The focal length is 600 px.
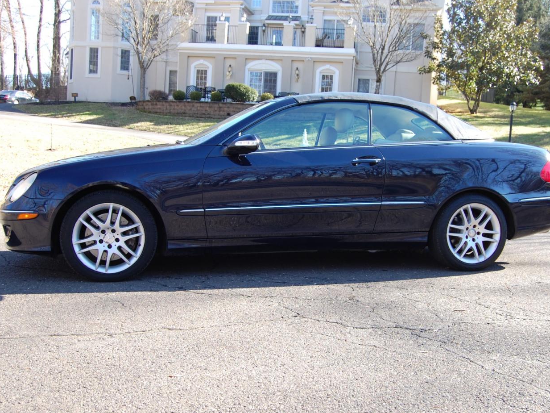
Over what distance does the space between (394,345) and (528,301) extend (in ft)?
5.07

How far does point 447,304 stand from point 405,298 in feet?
1.04

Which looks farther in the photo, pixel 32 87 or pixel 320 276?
pixel 32 87

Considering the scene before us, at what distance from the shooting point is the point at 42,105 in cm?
3606

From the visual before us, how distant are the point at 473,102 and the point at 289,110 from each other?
31.4m

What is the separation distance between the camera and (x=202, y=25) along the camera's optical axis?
35817 mm

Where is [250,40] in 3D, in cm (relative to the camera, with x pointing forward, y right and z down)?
(3866, -159, -1065)

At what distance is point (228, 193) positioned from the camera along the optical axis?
4963 millimetres

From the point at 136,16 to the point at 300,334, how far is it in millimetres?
33031

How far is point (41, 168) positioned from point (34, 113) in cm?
2983

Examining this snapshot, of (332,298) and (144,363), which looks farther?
(332,298)

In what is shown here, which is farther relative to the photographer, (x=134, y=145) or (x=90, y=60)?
(x=90, y=60)

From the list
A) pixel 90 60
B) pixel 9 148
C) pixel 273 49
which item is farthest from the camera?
pixel 90 60

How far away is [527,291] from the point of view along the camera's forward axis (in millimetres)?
4781

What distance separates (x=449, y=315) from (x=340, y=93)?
251 cm

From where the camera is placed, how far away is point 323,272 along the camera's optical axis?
5.32 m

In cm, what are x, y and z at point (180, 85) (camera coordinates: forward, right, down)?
(3437, -536, -689)

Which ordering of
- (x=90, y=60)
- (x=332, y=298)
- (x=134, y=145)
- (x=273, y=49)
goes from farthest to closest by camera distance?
(x=90, y=60), (x=273, y=49), (x=134, y=145), (x=332, y=298)

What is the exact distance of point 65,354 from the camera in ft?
11.1

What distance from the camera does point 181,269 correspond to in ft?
17.8

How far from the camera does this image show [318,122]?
537 cm

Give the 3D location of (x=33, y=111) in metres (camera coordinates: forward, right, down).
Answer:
(32.95, -12.98, -5.09)

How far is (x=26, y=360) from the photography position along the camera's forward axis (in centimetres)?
331
